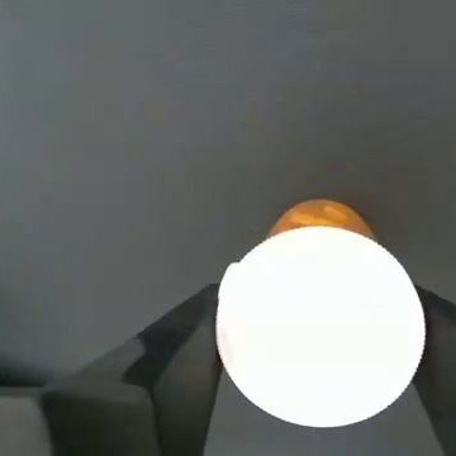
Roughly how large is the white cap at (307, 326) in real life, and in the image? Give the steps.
Actual size ≈ 4.3 cm
Edges: (217, 326), (424, 326)
Size in the image = 424 - 217 = 207 px
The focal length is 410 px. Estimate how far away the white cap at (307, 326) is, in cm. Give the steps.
Distance = focal length · actual size / size in the image = 410 · 4.3 / 207 = 8.5 cm
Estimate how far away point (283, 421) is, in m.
0.17
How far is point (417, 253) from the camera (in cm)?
14.6
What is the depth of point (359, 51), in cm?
13.1
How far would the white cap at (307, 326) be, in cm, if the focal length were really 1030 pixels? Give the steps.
Distance = focal length · actual size / size in the image = 1030 · 4.3 / 207 = 21.4 cm
